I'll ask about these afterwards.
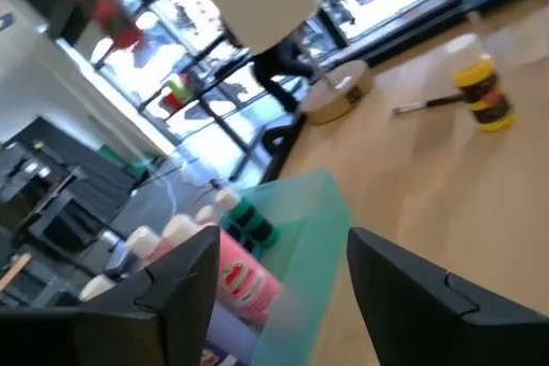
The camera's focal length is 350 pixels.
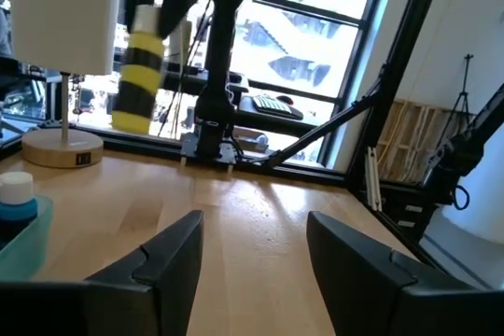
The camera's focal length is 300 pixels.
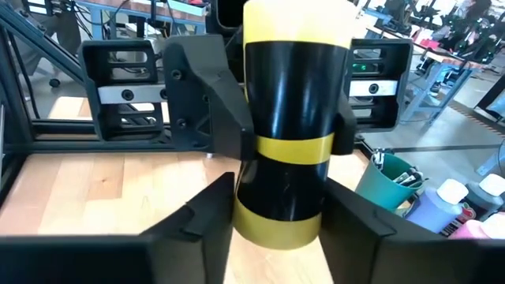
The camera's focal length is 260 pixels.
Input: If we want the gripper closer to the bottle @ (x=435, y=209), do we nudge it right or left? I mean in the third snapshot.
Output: right
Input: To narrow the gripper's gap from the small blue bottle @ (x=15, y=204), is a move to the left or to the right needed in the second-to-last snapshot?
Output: left
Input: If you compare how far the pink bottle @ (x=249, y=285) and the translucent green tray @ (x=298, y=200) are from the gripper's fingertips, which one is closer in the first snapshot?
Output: the pink bottle
